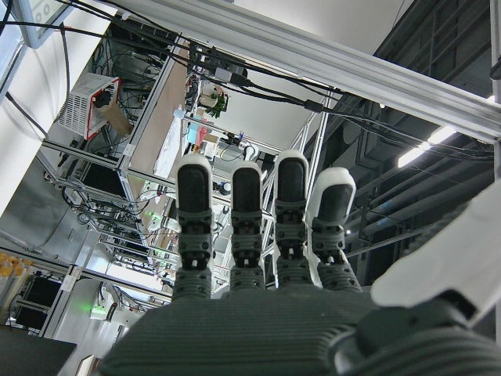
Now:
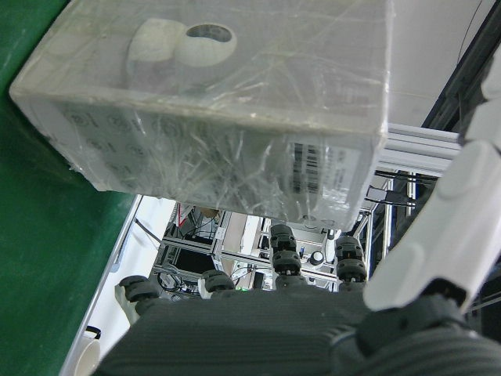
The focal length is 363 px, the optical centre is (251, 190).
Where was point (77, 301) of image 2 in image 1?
out of view
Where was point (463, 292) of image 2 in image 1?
on the gripper
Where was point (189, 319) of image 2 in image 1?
on the gripper
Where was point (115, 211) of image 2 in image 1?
out of view
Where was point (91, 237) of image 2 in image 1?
out of view
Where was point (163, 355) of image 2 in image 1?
on the gripper
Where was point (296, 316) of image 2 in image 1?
on the gripper
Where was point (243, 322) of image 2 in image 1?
on the gripper
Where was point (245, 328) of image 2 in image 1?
on the gripper
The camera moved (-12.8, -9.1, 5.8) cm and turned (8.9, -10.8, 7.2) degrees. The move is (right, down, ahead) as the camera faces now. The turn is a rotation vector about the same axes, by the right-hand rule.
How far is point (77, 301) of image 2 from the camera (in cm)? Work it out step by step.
In image 1: out of view, so can't triangulate
Depth by eye ≈ 25.4 cm
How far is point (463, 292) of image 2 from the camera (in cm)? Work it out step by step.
In image 1: it moves with the camera, so can't triangulate
Depth by eye ≈ 8.9 cm
